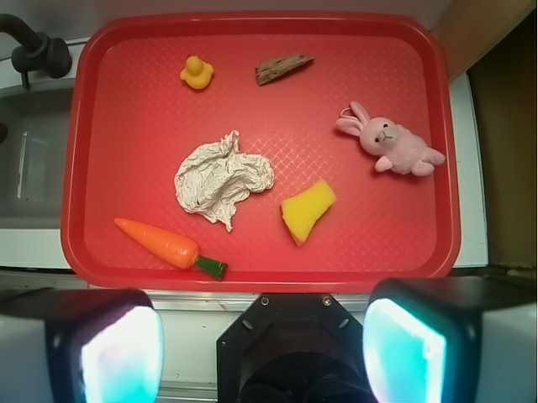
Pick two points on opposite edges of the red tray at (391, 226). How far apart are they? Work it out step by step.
Actual size ≈ 42.3 cm
Edges: (68, 152), (454, 152)
Apparent size = 454 - 68 = 386 px
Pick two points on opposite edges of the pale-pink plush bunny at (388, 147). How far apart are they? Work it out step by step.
Actual size ≈ 10.5 cm
Edges: (340, 117), (430, 174)
Apparent size = √((430 - 340)² + (174 - 117)²) = 107 px
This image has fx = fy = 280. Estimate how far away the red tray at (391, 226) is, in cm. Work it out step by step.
Depth = focal length · actual size / apparent size = 280 · 42.3 / 386 = 30.7 cm
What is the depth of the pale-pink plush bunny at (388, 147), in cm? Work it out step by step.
Depth = focal length · actual size / apparent size = 280 · 10.5 / 107 = 27.5 cm
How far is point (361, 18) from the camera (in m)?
0.30
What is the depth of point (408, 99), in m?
0.30
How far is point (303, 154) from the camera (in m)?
0.30
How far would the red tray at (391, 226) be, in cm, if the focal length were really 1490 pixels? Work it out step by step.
Depth = focal length · actual size / apparent size = 1490 · 42.3 / 386 = 163.3 cm
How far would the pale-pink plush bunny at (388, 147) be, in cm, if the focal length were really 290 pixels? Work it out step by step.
Depth = focal length · actual size / apparent size = 290 · 10.5 / 107 = 28.5 cm
